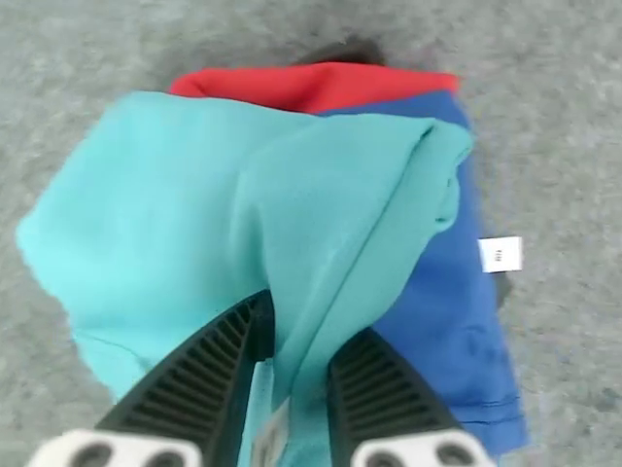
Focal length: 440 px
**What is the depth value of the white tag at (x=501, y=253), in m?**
Around 0.238 m.

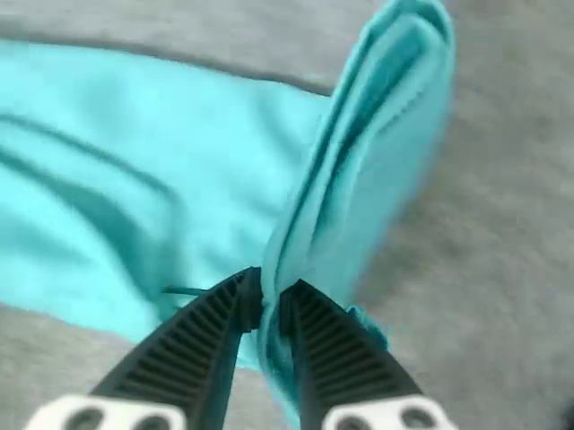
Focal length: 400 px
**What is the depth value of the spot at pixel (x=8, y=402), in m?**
Around 0.219 m.

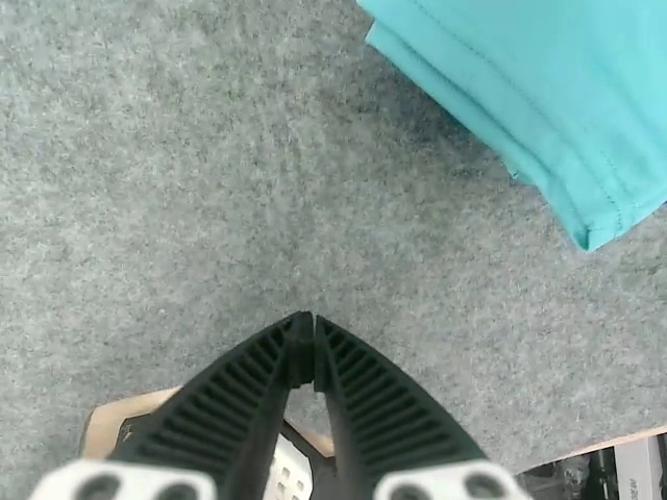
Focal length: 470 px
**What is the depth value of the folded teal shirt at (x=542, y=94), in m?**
Around 0.164 m.

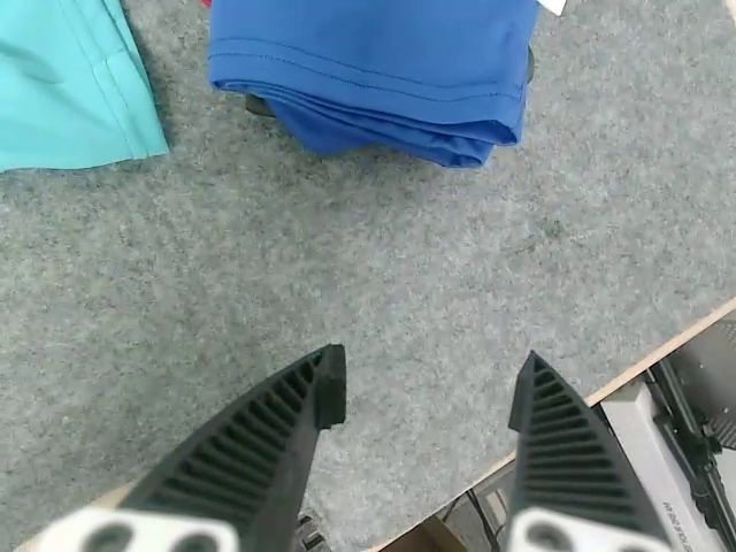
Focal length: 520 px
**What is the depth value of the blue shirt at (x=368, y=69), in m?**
Around 0.232 m.

